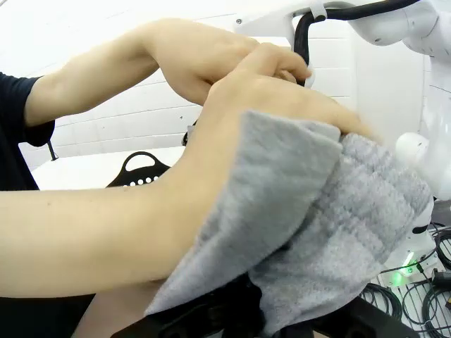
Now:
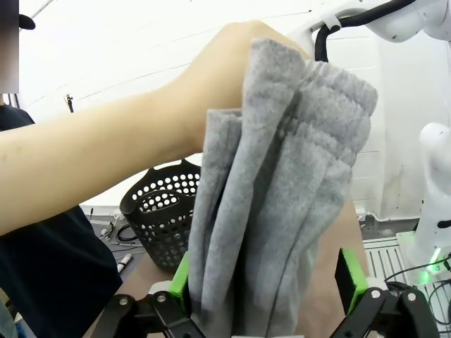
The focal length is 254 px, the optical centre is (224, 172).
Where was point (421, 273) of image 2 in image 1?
[394, 275]
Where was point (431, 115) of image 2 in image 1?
[402, 117]
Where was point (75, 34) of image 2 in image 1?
[46, 20]
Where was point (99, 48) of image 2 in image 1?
[69, 36]
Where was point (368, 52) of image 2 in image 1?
[343, 53]
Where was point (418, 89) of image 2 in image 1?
[391, 92]
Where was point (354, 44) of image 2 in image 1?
[330, 43]
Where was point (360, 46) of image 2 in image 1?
[335, 46]
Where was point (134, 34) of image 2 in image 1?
[105, 22]
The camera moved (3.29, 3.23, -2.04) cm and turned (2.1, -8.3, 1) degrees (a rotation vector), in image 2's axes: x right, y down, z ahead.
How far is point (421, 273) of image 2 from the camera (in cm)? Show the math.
Same point in image 1: (394, 275)
Lens distortion: too large to triangulate
Depth by eye ≈ 51.7 cm
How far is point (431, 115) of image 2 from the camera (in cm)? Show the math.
Same point in image 1: (402, 117)
Lens distortion: too large to triangulate
Depth by eye ≈ 126.6 cm
